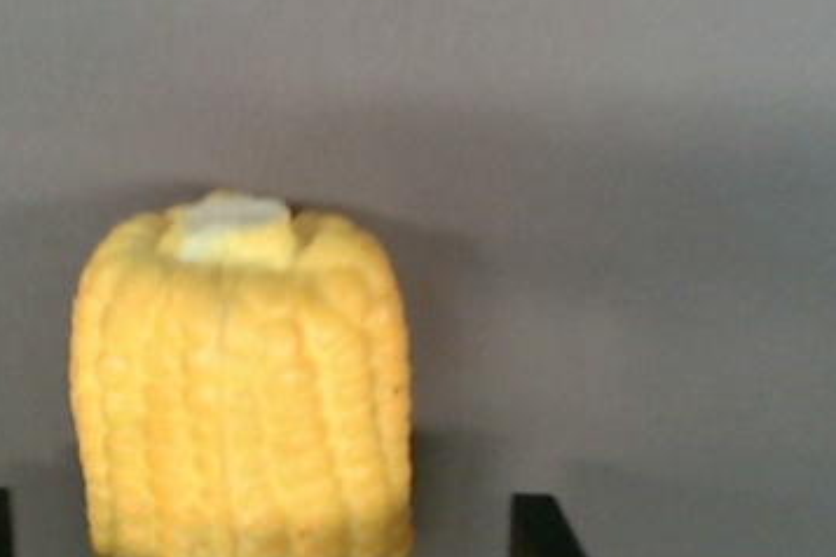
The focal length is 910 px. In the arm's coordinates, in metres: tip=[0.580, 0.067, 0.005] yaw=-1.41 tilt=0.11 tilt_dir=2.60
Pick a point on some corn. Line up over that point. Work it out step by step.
Corn: pixel (242, 445)
Where the gripper would land: (269, 520)
Gap right in the image ≈ 0.002 m
Gap up in the image ≈ 0.033 m
Image right, in the arm's axes = (cos(yaw), sin(yaw)) = (cos(-1.41), sin(-1.41)) = (0.160, -0.987)
Image up, in the arm's axes = (-sin(yaw), cos(yaw)) = (0.987, 0.160)
Move = gap right × image right + gap up × image up = 0.002 × (0.160, -0.987) + 0.033 × (0.987, 0.160) = (0.033, 0.003) m
Target = tip + move = (0.580, 0.067) + (0.033, 0.003) = (0.613, 0.070) m
Length of the move = √(0.033² + 0.003²) = 0.033 m
Lined up before the move (within 0.02 m)? 0.033 ≥ 0.02, so no
